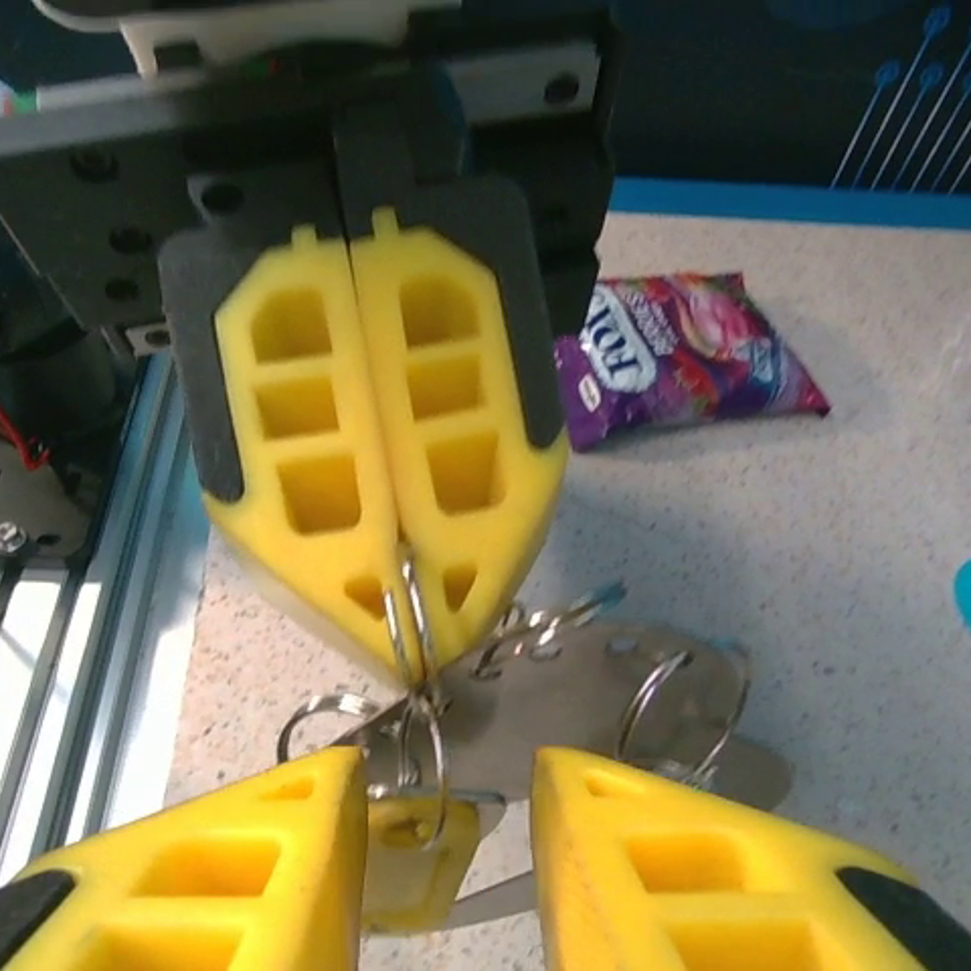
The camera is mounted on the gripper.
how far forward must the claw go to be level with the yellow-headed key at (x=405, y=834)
1.2 cm.

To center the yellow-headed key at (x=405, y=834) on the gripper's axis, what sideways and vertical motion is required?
Left by 0.6 cm; down by 2.1 cm.

